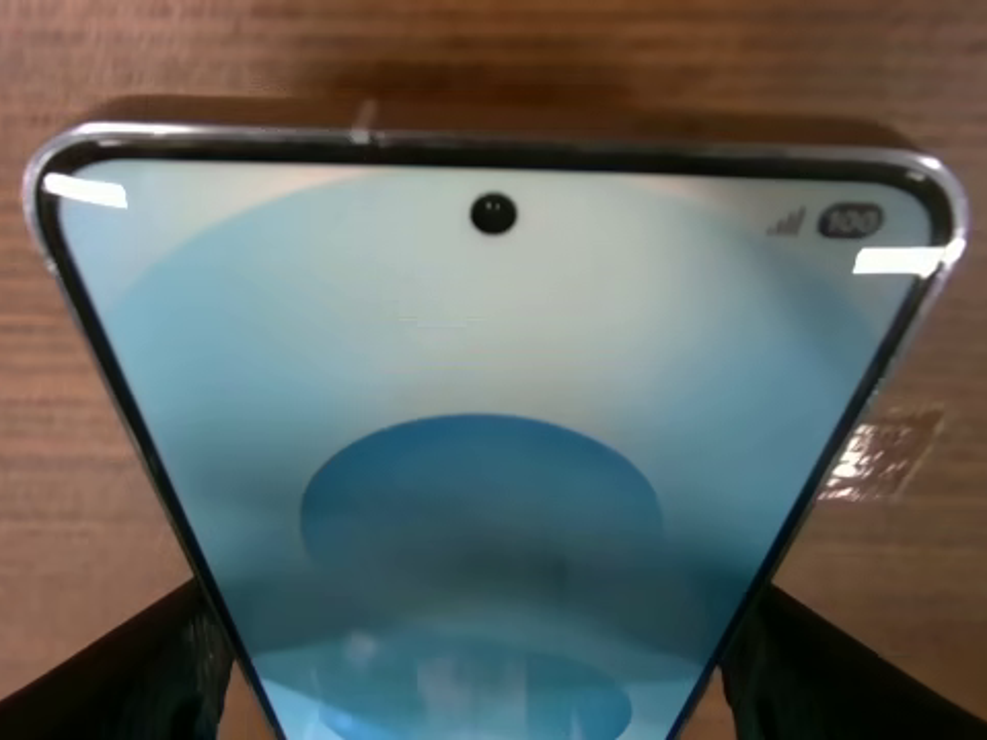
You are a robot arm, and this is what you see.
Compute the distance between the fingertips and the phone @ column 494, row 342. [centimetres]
5.0 cm
